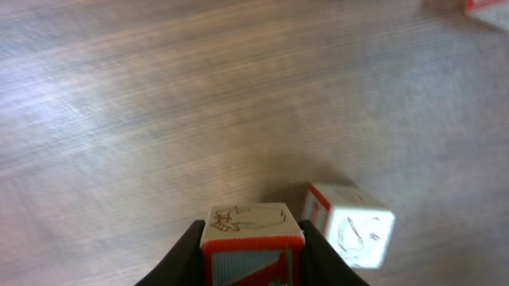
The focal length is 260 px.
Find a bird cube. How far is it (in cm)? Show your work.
Location: (251, 245)
Edge pixels: (200, 244), (304, 244)
Apparent span = 304 - 200 = 104 px
True span ≈ 3.0 cm
Distance from the camera = focal length * true span / apparent span = 260 * 3.0 / 104 = 7.5 cm
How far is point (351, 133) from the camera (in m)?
0.135
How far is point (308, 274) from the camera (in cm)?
7.2
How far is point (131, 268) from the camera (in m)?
0.136
